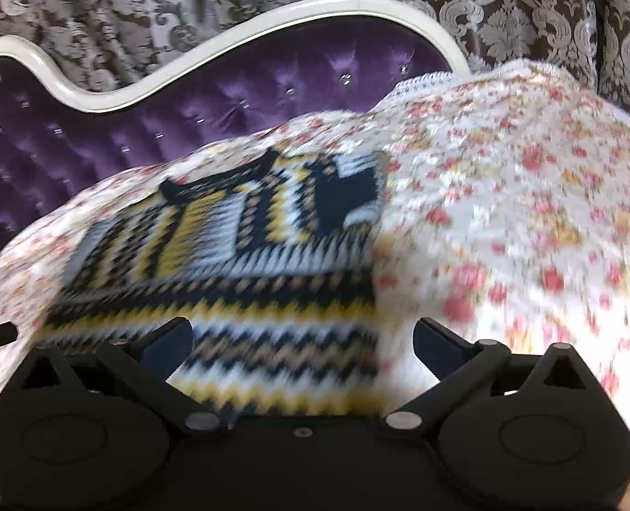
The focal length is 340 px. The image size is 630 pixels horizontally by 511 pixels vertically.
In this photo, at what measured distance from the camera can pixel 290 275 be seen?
28.0 cm

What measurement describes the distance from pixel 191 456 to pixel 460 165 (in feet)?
1.193

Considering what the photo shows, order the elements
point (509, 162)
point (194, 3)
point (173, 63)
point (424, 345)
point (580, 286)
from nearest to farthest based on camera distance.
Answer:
point (424, 345)
point (580, 286)
point (509, 162)
point (194, 3)
point (173, 63)

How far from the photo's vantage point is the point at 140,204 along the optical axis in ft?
1.531

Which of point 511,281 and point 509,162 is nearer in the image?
point 511,281

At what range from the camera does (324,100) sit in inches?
20.66

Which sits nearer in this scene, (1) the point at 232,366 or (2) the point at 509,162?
(1) the point at 232,366

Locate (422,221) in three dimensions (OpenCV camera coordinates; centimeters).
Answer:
(9.6, -3.0, 29.5)

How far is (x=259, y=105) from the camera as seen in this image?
1.752ft

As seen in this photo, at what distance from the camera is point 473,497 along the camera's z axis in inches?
1.49

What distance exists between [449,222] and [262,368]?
0.649 feet

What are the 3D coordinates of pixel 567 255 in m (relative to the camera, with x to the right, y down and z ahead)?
(0.205, 0.001, 0.223)

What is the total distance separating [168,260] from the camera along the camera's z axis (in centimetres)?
33.0

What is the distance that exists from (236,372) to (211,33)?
0.560 m

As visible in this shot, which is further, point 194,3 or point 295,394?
point 194,3

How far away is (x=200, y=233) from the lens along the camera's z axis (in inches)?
13.57

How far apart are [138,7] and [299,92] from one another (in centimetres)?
35.3

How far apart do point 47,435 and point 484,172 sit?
0.376 metres

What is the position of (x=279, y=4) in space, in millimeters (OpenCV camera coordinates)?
(-58, -425, 464)

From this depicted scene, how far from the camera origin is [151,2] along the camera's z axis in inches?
16.42

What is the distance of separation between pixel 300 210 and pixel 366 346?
15.4 centimetres

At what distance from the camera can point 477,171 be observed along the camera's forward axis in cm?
32.3

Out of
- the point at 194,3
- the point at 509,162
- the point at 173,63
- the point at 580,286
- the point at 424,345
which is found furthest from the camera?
the point at 173,63
